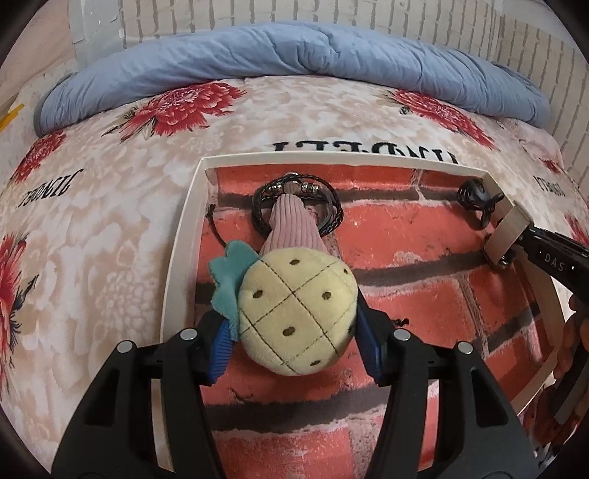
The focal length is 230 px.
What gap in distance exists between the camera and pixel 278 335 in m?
0.085

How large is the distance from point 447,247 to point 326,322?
0.485 ft

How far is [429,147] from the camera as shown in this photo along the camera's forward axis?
10.66 inches

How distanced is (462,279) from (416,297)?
55 millimetres

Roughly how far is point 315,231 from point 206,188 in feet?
0.333

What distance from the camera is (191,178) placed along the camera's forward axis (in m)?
0.204

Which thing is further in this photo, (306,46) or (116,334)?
(306,46)

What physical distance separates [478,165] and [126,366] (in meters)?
0.440

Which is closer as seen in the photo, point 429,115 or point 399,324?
point 399,324

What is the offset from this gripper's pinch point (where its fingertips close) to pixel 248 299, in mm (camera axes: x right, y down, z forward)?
(-19, -7, -39)

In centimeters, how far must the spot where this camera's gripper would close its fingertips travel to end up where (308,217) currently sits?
4.9

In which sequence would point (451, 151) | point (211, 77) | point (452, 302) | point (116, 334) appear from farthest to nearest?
point (211, 77)
point (451, 151)
point (452, 302)
point (116, 334)

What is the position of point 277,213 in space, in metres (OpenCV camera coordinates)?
(-0.011, -0.014, 0.148)

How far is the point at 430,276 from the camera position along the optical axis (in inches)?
5.90

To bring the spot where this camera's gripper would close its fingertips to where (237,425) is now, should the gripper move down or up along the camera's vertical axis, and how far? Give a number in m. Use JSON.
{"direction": "down", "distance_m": 0.068}

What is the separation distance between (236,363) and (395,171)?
0.682 feet

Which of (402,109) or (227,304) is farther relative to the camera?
(402,109)

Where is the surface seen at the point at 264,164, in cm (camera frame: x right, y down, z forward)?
(-2.5, -5.8, 18.2)

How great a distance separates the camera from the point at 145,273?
138mm

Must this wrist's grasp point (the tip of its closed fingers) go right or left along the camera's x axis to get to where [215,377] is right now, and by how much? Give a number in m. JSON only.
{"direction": "left", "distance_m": 0.027}

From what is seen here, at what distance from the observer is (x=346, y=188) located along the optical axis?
0.658ft

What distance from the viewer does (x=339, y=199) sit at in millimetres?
192

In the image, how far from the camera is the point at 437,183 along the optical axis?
21.2cm

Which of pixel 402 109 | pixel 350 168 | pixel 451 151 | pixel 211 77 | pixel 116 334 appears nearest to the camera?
pixel 116 334

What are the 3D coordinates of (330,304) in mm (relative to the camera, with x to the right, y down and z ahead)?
(15, 29, 90)

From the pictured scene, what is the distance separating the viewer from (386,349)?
0.070 m

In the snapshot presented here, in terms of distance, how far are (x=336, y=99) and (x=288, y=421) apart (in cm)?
43.9
